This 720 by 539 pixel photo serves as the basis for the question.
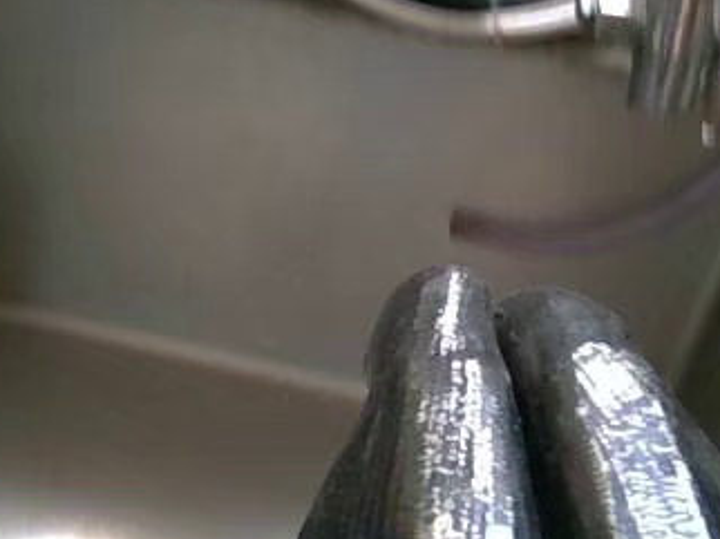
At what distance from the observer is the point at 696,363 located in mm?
470

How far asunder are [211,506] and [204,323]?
0.12 metres

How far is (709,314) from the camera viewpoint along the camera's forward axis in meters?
0.47

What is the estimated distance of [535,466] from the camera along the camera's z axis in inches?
2.63

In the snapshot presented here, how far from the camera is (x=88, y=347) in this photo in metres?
0.56

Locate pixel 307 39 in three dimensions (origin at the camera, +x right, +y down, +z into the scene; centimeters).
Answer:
(-2.7, -11.6, 45.5)

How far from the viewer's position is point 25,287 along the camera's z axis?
560mm

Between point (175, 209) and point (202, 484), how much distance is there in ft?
0.51

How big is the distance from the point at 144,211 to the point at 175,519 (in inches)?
6.93

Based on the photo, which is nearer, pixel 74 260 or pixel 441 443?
pixel 441 443

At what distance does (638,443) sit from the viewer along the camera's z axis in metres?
0.06

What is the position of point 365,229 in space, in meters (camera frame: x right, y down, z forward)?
(0.003, -0.023, 0.501)

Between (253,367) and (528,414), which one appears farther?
(253,367)

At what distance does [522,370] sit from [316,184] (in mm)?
423

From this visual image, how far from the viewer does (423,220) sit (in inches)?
19.37

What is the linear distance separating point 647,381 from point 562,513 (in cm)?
1.5

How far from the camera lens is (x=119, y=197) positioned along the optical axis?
0.52 meters

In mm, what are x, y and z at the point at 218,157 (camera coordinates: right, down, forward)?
(-78, -62, 495)

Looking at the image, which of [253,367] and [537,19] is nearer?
[537,19]

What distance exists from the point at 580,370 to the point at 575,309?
11 mm

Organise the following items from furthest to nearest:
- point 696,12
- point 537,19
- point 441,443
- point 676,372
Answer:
point 676,372 → point 537,19 → point 696,12 → point 441,443

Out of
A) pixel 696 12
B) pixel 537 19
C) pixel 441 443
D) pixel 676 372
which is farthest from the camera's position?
pixel 676 372

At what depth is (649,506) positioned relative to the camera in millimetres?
60
